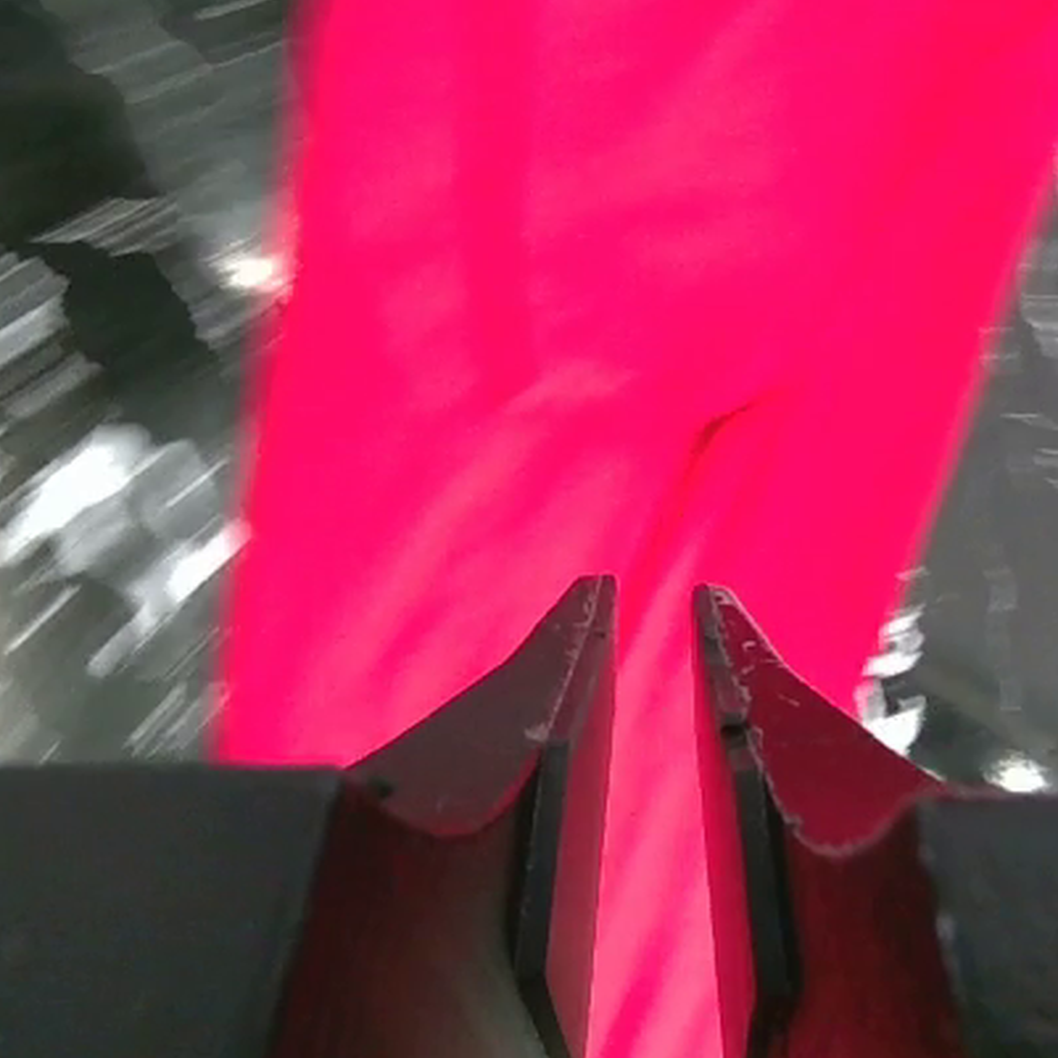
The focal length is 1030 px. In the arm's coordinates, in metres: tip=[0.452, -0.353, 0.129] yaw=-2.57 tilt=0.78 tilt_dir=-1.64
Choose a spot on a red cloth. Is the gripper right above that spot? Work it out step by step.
Red cloth: at (682, 122)
Spot straight below the gripper: (428, 441)
Error right in the picture ≈ 0.065 m
Error up in the picture ≈ 0.072 m
Picture right, in the arm's axes = (cos(yaw), sin(yaw)) = (cos(-2.57), sin(-2.57)) = (-0.841, -0.541)
Picture up, in the arm's axes = (-sin(yaw), cos(yaw)) = (0.541, -0.841)
Move = error right · picture right + error up · picture up = 0.065 · (-0.841, -0.541) + 0.072 · (0.541, -0.841) = (-0.016, -0.096) m
New position = tip + move = (0.452, -0.353) + (-0.016, -0.096) = (0.436, -0.449) m
Length of the move = √((-0.016)² + (-0.096)²) = 0.097 m
Lined up (within 0.02 m)? 0.097 ≥ 0.02, so no
